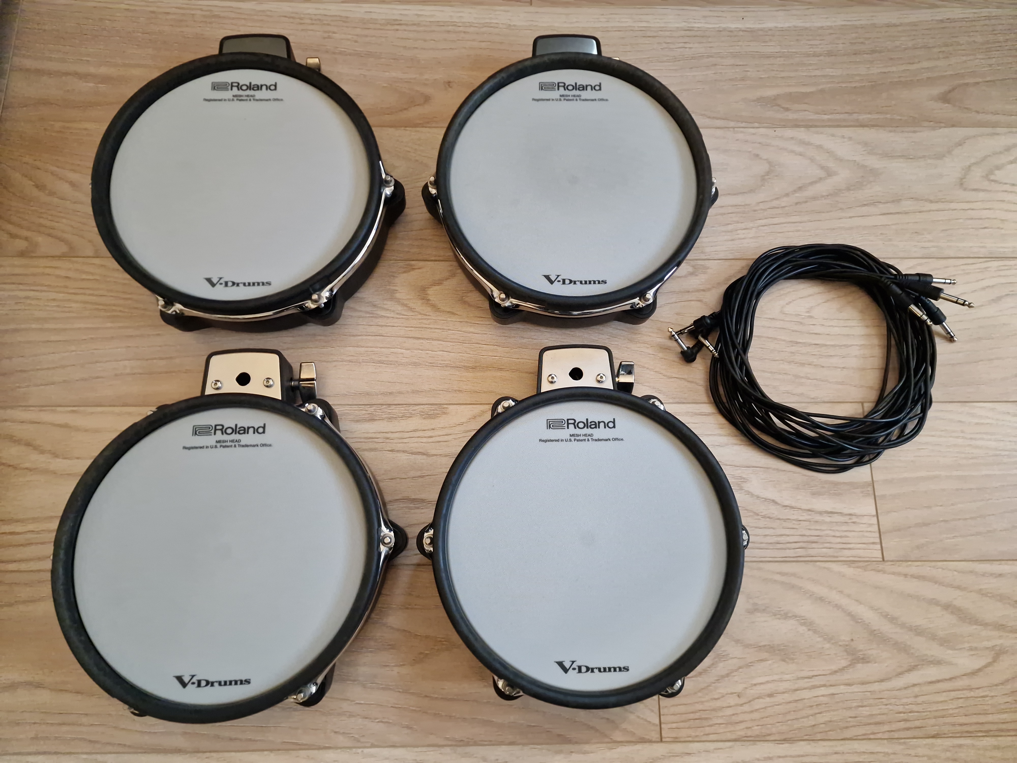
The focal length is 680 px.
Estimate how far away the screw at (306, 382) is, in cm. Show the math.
Edges: (304, 361), (306, 402)
True size ≈ 3.9 cm
Size in pixels = √((306 - 304)² + (402 - 361)²) = 41 px
Depth = focal length · true size / size in pixels = 680 · 3.9 / 41 = 64.7 cm
